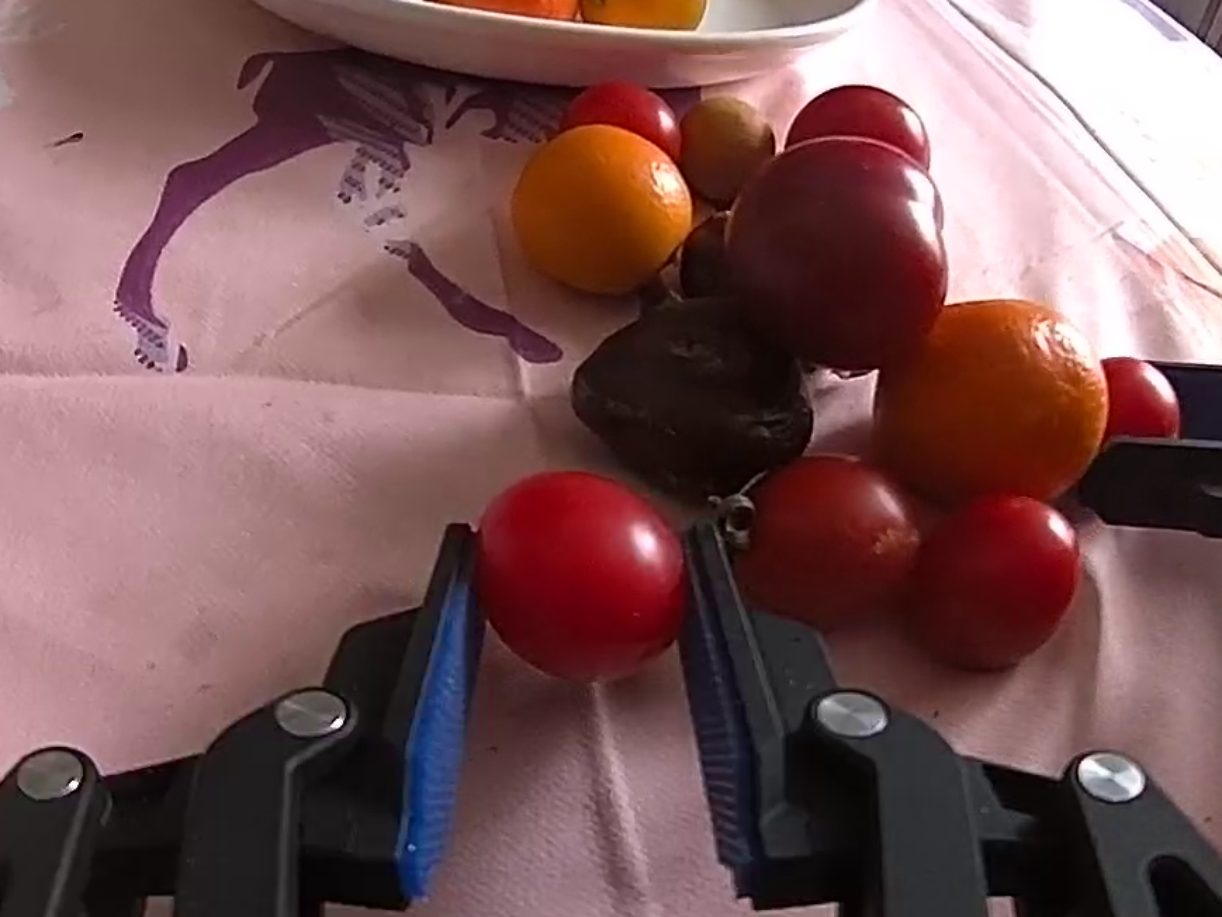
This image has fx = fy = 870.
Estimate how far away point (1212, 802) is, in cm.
11.1
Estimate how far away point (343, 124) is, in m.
0.220
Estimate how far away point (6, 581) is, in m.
0.117
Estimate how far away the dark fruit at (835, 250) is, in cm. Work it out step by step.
Real size: about 3.9 cm
Endpoints: (825, 140), (847, 370)
Size in the image = sqrt((847 - 825)^2 + (370 - 140)^2) = 231 px
Depth = focal length * real size / size in the image = 870 * 3.9 / 231 = 14.7 cm
